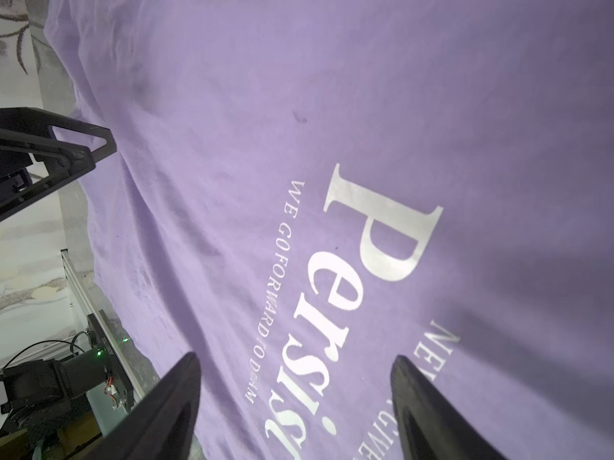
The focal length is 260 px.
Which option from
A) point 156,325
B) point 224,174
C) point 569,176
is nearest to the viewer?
point 569,176

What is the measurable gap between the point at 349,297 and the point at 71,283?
0.758m

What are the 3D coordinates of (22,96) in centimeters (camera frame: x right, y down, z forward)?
(-53.1, -23.3, 44.4)

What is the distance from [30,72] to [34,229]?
1.008 feet

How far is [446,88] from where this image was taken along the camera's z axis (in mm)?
85

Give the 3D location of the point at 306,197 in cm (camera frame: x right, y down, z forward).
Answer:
(-0.1, -1.5, 12.5)

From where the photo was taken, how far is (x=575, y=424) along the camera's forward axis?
86 mm

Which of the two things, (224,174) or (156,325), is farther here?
(156,325)

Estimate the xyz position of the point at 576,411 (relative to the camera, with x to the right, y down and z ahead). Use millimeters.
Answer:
(82, 52, 86)

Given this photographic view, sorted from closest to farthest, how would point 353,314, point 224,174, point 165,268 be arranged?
point 353,314
point 224,174
point 165,268

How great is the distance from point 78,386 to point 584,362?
641 millimetres

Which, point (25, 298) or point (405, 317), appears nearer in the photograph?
point (405, 317)

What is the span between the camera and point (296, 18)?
108 mm

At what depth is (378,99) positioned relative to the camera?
0.097 m

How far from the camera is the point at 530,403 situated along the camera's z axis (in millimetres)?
92

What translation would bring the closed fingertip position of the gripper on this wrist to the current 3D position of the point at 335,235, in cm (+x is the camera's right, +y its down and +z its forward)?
(1.8, -4.6, 2.5)

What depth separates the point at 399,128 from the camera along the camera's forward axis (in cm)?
9.5

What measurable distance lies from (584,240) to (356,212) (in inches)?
2.63

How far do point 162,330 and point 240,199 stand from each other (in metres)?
0.211

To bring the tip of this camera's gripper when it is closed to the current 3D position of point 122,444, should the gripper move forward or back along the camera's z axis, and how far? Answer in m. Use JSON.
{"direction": "back", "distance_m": 0.039}

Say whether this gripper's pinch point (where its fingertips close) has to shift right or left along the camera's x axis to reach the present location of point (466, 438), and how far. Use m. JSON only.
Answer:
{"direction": "right", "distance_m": 0.043}

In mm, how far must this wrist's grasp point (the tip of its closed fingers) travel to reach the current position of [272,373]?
90

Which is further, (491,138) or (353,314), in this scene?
(353,314)

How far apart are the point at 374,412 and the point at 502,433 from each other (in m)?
0.052

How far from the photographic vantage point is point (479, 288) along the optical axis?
0.093m

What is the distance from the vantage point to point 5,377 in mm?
392

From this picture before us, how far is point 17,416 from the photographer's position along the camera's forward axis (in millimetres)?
378
